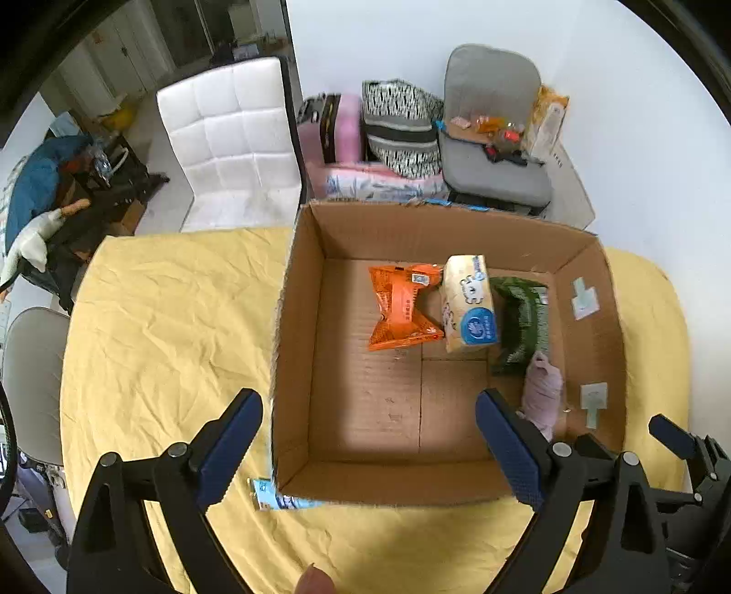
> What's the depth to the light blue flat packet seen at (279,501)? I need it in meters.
0.237
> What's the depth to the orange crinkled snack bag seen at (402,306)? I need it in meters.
0.265
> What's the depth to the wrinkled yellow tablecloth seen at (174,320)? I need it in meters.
0.310
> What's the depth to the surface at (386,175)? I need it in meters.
0.860
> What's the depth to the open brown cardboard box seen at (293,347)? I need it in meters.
0.230
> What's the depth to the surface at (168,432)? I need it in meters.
0.264
